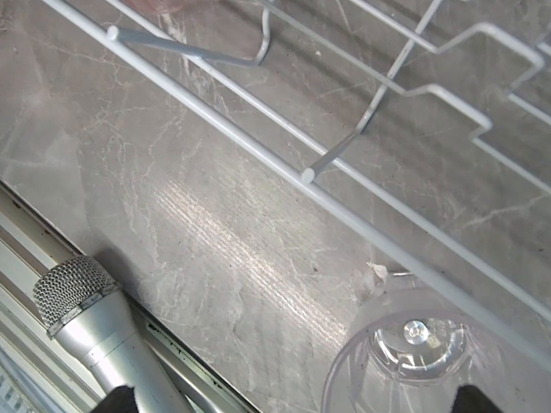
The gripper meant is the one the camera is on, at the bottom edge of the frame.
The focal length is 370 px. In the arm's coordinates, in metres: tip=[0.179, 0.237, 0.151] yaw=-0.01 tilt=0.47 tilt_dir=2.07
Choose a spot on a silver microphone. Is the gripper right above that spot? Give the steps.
Silver microphone: at (86, 314)
Going straight down, the gripper lands at: (351, 266)
Error right in the image ≈ -0.159 m
Error up in the image ≈ -0.028 m
Image right, in the arm's axes = (cos(yaw), sin(yaw)) = (cos(-0.01), sin(-0.01)) = (1.000, -0.010)
Image up, in the arm's axes = (-sin(yaw), cos(yaw)) = (0.010, 1.000)
Move = error right × image right + error up × image up = -0.159 × (1.000, -0.010) + (-0.028) × (0.010, 1.000) = (-0.159, -0.026) m
Goal = tip + move = (0.179, 0.237) + (-0.159, -0.026) = (0.020, 0.211) m
Distance to move = √((-0.159)² + (-0.026)²) = 0.161 m
Lined up (within 0.02 m)? 0.161 ≥ 0.02, so no
